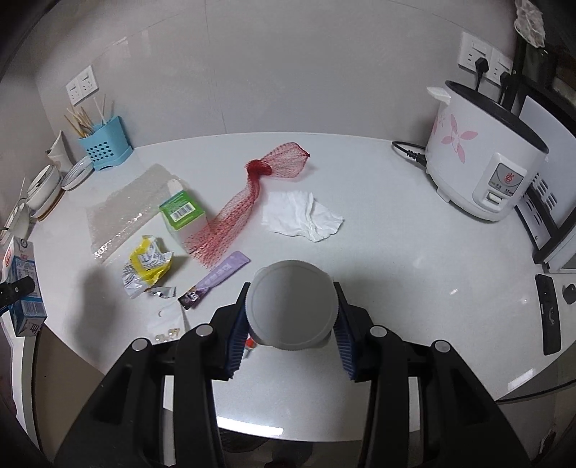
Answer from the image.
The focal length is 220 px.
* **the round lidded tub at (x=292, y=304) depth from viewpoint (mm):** 84
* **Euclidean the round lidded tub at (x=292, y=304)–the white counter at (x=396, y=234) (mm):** 267
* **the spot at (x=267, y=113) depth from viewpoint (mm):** 446
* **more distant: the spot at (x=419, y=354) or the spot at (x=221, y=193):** spot at (x=221, y=193)
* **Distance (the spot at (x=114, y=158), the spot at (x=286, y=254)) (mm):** 592
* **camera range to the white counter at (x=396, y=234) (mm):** 302
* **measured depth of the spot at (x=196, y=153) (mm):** 453
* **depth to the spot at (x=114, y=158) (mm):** 461
